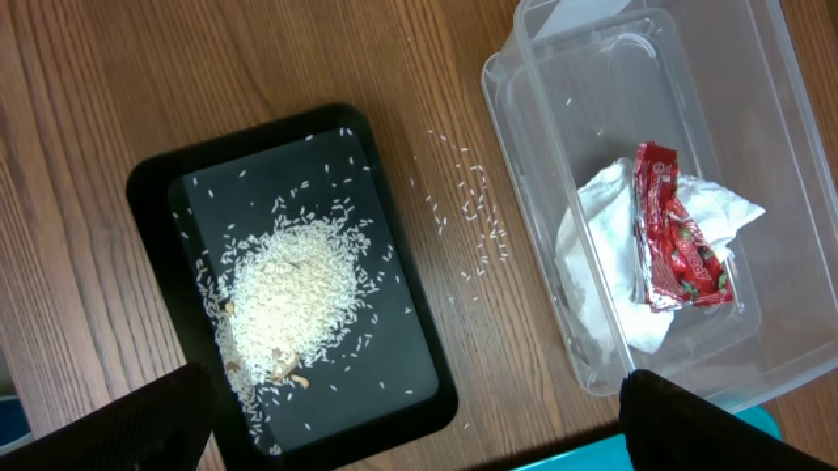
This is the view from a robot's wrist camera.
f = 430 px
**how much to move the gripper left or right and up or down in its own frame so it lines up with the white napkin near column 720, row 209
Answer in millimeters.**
You'd move 245 millimeters to the right and 59 millimeters down.

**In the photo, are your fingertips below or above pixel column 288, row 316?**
In the photo, the fingertips are below pixel column 288, row 316.

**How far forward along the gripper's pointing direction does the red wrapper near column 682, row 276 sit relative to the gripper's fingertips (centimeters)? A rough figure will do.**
Roughly 21 centimeters.

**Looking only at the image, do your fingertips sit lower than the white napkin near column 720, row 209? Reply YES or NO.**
YES.

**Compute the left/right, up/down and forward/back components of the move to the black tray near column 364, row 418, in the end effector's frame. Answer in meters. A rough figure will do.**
The hand-frame displacement from the fingertips to the black tray near column 364, row 418 is 0.05 meters to the left, 0.23 meters down and 0.19 meters forward.

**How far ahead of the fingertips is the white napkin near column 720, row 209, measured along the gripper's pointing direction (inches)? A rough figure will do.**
10 inches along the approach axis.

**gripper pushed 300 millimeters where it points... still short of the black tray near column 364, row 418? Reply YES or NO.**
NO.

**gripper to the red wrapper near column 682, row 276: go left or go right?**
Confirmed: right.

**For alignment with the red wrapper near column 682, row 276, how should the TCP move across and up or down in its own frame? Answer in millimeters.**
To center the red wrapper near column 682, row 276 on the tool axis, the gripper moves 206 millimeters to the right and 102 millimeters down.

